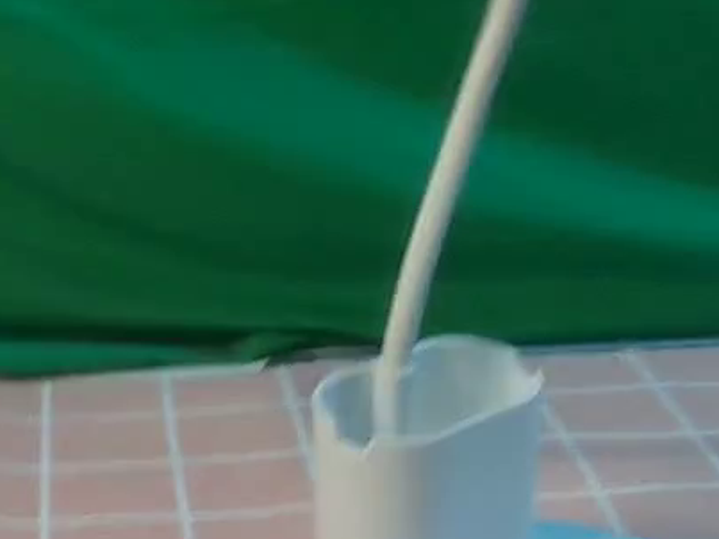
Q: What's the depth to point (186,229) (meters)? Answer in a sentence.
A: From where the picture was taken, point (186,229) is about 0.656 meters away.
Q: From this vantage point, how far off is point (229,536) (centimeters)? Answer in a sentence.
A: In this image, the depth of point (229,536) is roughly 53.3 centimeters.
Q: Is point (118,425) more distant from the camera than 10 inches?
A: Yes.
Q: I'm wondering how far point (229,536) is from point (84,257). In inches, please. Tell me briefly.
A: Straight-line distance, point (84,257) to point (229,536): 6.7 inches.
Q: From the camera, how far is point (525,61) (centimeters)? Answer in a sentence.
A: Point (525,61) sits 65.4 centimeters from the camera.
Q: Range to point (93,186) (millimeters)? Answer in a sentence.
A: From where the picture was taken, point (93,186) is about 644 millimeters away.
